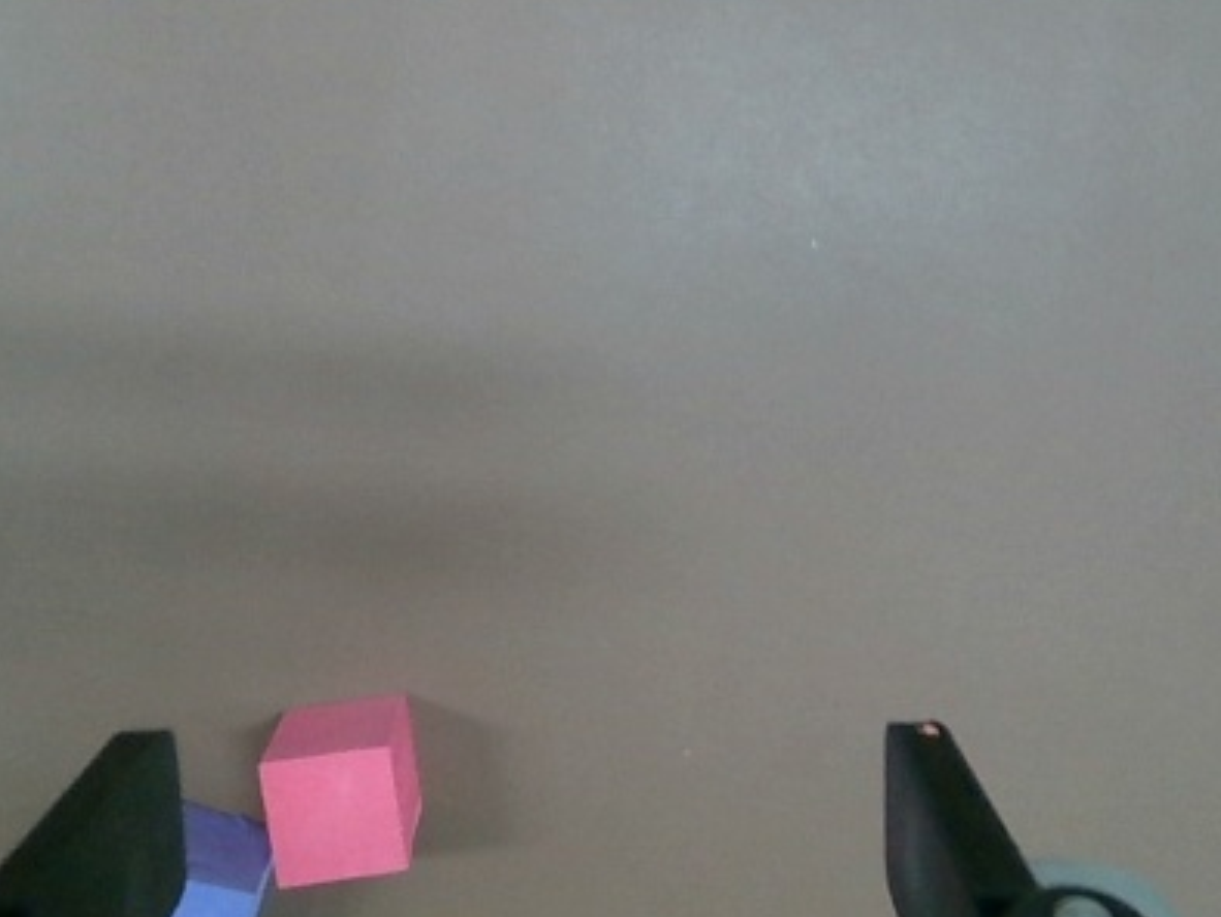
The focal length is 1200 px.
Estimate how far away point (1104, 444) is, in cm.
58.1
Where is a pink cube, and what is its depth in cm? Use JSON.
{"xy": [342, 788], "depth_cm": 52.8}
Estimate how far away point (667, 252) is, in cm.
57.2
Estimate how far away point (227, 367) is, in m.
0.575
